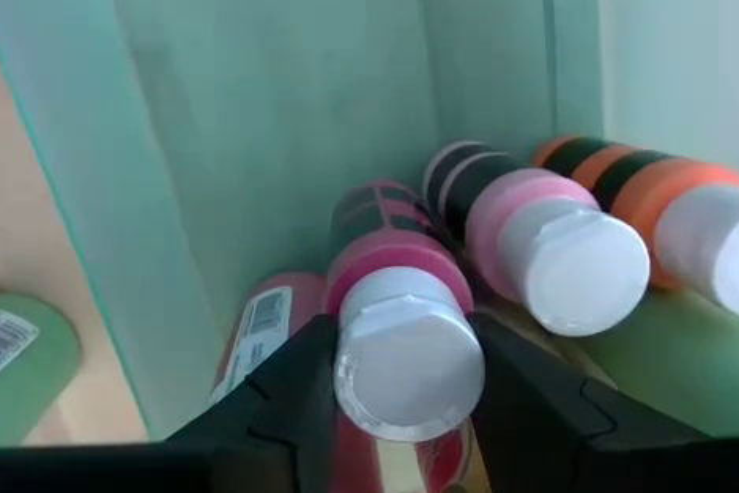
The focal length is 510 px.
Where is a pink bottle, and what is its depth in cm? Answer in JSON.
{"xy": [531, 243], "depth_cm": 10.8}
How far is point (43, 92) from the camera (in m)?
0.178
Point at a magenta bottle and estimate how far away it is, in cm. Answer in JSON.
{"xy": [389, 314], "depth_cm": 8.7}
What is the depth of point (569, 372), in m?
0.078
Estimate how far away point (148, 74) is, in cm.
17.9
